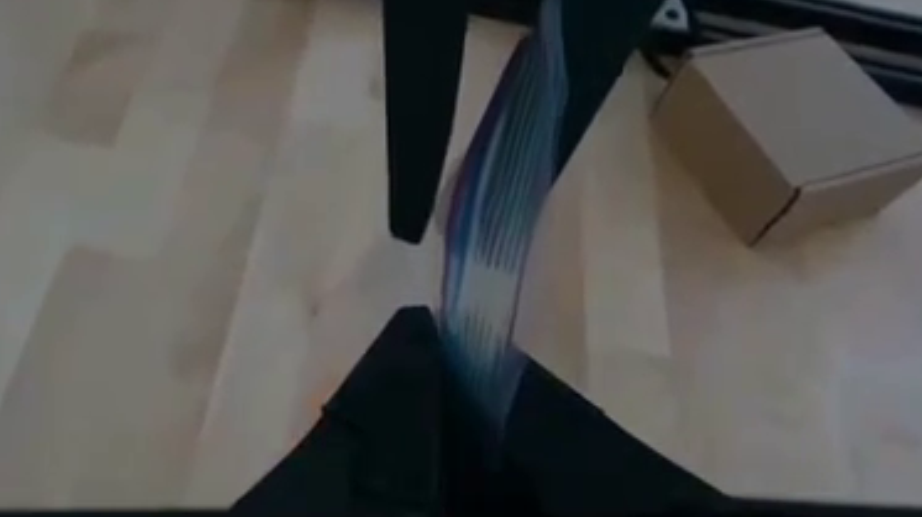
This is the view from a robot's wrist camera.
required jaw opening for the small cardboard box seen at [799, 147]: 0.117 meters
